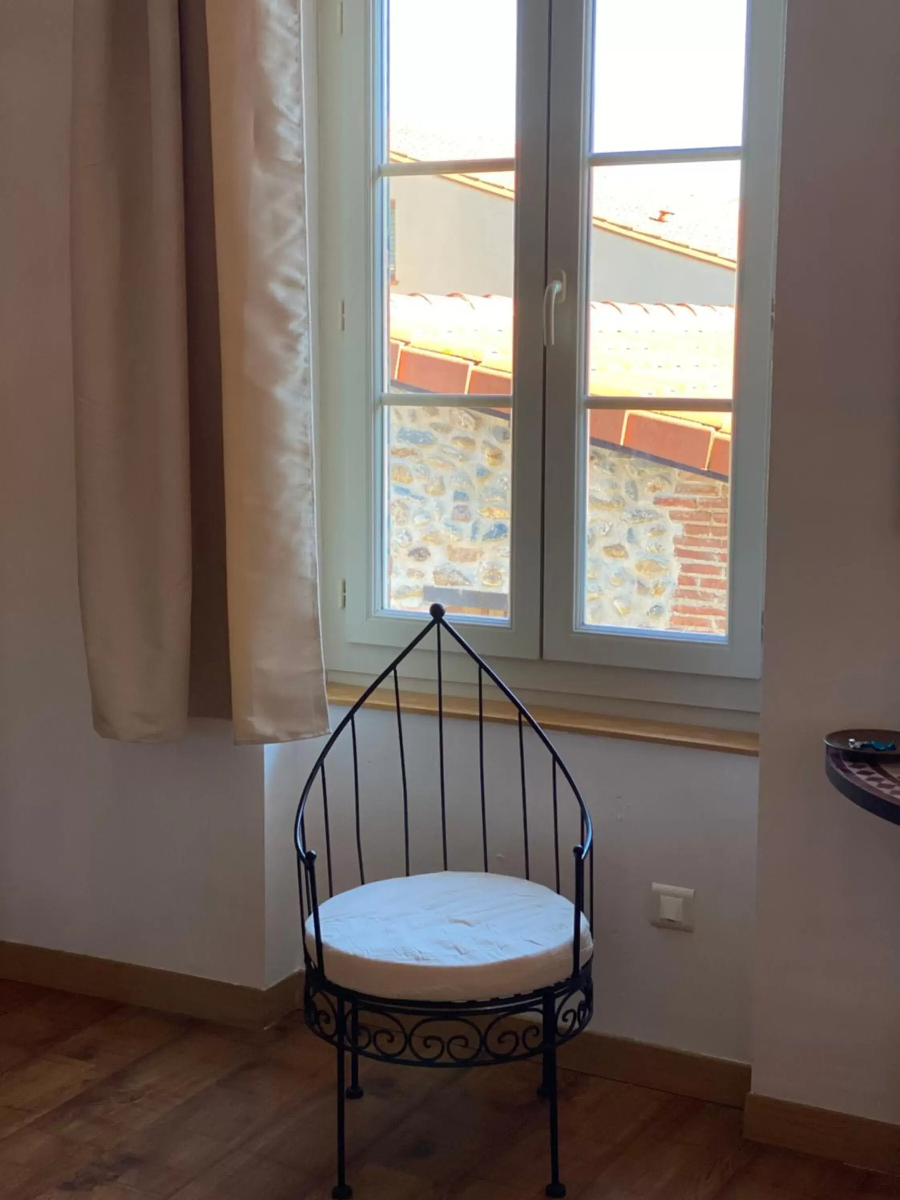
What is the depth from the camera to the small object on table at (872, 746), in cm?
188.3
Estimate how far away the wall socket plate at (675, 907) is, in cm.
233.2
